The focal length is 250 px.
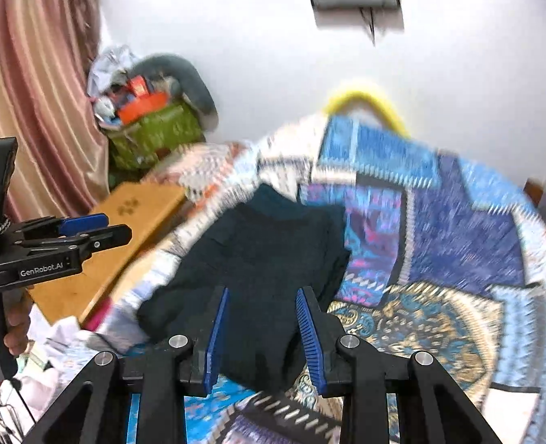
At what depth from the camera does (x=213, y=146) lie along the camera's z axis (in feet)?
2.96

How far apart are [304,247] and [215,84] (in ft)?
4.46

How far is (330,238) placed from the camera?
14.26 inches

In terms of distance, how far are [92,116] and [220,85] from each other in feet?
2.84

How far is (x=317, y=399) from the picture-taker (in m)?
0.18

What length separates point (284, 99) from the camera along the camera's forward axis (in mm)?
1264

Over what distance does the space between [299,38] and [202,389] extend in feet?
4.44

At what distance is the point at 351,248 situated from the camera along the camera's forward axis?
36.4 cm

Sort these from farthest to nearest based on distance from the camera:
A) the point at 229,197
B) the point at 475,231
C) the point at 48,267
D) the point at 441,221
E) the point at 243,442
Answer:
1. the point at 229,197
2. the point at 441,221
3. the point at 475,231
4. the point at 243,442
5. the point at 48,267

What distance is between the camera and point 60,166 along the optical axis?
107.0cm

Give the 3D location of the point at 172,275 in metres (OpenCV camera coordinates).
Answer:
(-0.161, 0.086, 0.376)

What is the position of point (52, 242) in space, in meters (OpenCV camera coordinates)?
(-0.151, 0.012, 0.123)

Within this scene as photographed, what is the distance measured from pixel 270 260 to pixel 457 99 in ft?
4.06

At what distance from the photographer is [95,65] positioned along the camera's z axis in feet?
3.86

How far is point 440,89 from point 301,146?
96.3 centimetres

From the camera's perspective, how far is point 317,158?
0.49 metres

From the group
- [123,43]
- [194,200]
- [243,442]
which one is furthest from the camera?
[123,43]

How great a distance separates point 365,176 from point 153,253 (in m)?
0.43

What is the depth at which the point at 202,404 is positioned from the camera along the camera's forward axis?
0.667 feet

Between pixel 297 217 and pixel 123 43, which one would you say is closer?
pixel 297 217

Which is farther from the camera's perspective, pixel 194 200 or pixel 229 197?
pixel 194 200

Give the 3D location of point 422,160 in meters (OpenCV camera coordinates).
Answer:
(0.317, -0.133, 0.455)

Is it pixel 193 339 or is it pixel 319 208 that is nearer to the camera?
pixel 193 339
